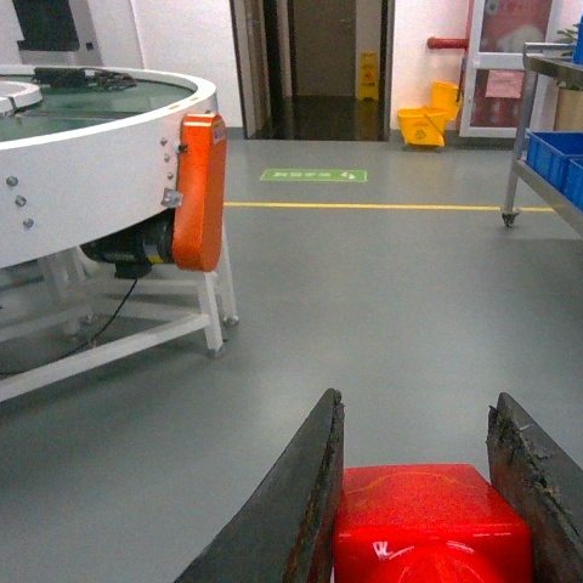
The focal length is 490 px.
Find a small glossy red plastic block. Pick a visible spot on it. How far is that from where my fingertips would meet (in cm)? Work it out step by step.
Where the fingertips would meet: pixel (407, 413), depth ≈ 10.1 cm
Small glossy red plastic block: pixel (432, 522), depth ≈ 7.8 cm
Forward = object depth - fingertip depth = 7.8 - 10.1 = -2.3 cm
Right of the fingertips ≈ 0.2 cm
Down from the fingertips ≈ 1.2 cm
Total distance = √(forward² + right² + down²) = √((-2.3)² + 0.2² + 1.2²) = 2.6 cm
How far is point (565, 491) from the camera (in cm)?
7.0
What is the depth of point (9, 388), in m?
1.352
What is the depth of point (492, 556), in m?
0.076
